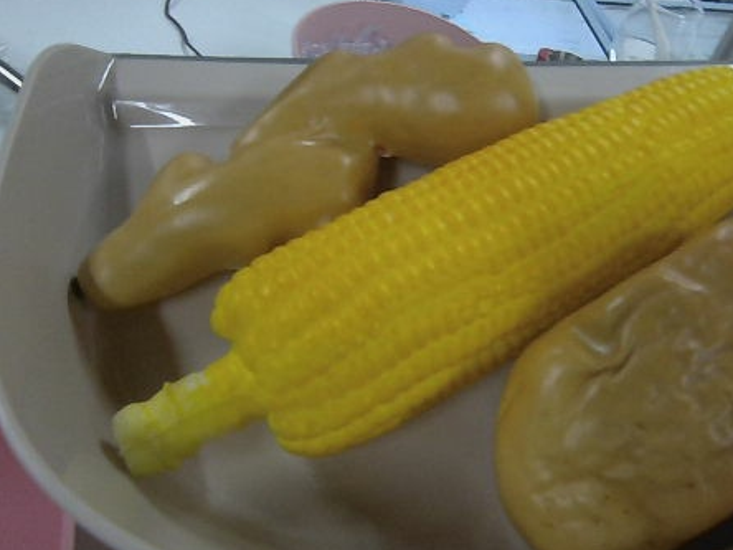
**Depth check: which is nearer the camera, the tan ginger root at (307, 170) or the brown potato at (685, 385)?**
the brown potato

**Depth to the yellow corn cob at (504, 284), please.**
168mm

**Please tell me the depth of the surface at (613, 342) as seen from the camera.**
156mm

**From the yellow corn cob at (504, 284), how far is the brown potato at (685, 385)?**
43mm

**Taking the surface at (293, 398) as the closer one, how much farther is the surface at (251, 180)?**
35mm

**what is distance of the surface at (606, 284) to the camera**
176mm

